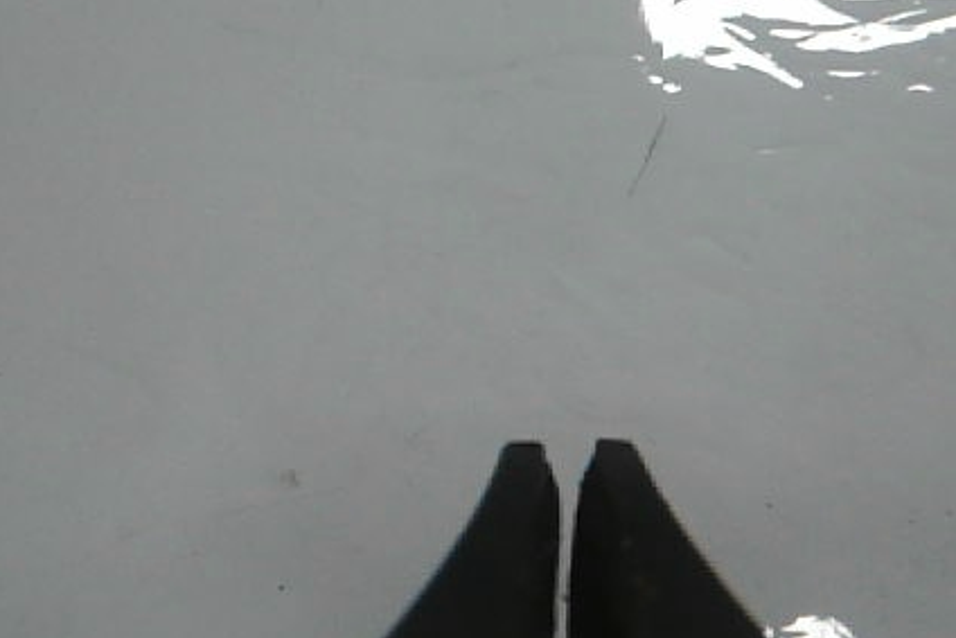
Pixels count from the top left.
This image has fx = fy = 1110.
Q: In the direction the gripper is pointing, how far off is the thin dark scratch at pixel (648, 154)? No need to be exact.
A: 9 centimeters
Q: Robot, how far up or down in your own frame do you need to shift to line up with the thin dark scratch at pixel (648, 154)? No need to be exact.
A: 1 centimeter up
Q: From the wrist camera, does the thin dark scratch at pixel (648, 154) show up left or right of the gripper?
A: right
